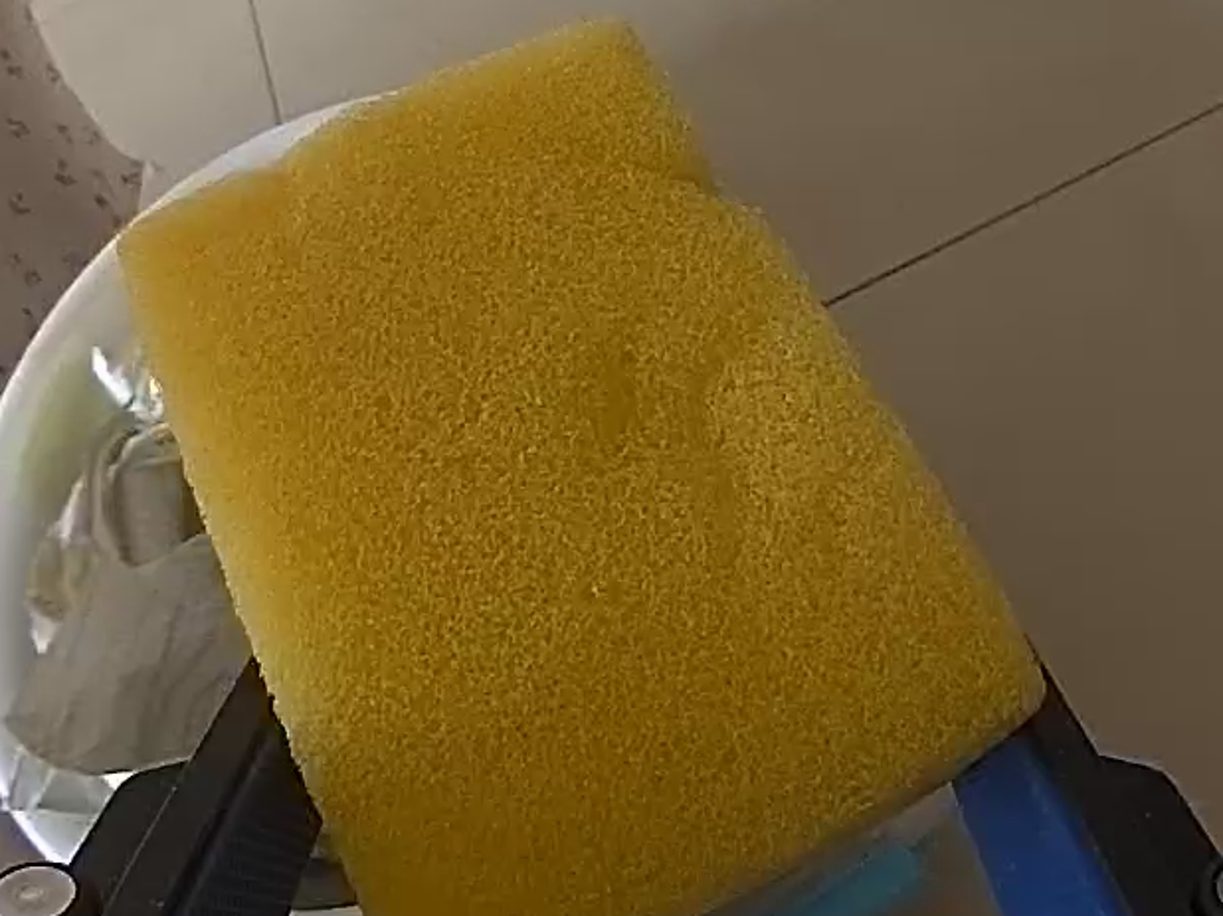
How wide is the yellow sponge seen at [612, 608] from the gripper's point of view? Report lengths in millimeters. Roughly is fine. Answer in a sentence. The yellow sponge seen at [612, 608] is roughly 58 mm across.
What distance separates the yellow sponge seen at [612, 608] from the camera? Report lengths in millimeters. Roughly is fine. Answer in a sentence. The yellow sponge seen at [612, 608] lies at roughly 98 mm from the camera.
